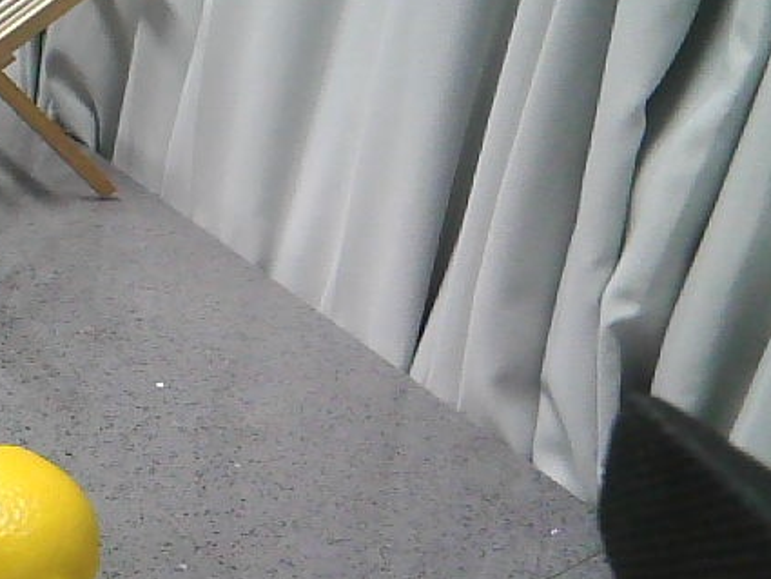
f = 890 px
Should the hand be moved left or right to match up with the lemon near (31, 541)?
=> Hmm, left.
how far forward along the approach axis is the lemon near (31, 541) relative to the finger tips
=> I'd say 0.175 meters.
